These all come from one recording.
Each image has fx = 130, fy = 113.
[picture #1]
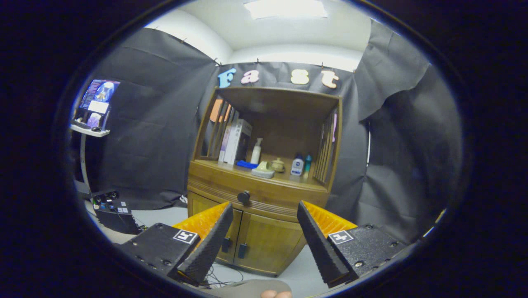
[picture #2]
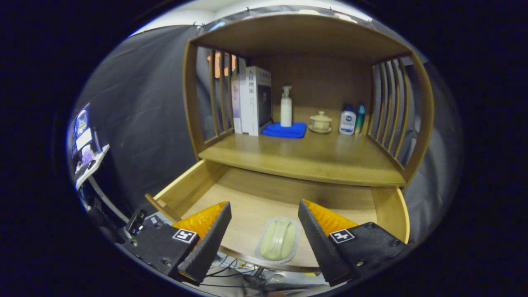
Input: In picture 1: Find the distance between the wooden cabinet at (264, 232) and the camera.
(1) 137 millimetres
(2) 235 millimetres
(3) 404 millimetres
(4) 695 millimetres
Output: 3
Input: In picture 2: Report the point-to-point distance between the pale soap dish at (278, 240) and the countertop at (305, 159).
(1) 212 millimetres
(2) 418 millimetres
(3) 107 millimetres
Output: 1
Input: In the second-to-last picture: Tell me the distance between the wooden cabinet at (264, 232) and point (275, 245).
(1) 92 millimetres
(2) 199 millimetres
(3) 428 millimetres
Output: 1
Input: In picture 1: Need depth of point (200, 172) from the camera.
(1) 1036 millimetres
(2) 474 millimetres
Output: 2
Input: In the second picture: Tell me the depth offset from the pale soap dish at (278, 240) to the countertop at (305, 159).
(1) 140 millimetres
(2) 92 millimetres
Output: 2
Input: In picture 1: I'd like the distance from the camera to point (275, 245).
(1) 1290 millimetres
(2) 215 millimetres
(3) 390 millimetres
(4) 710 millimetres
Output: 3
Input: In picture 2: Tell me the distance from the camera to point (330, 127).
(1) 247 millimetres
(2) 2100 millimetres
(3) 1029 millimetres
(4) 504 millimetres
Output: 4
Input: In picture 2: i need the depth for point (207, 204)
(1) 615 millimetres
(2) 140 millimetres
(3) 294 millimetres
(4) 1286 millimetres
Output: 3
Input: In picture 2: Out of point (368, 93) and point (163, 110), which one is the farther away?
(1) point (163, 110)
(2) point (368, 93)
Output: 1
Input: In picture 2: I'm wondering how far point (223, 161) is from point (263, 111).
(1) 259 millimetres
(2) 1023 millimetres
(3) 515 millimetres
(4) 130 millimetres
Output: 1
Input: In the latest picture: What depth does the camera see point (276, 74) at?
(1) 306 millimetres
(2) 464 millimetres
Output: 2
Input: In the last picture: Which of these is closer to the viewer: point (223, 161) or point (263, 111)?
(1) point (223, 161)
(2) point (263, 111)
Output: 1
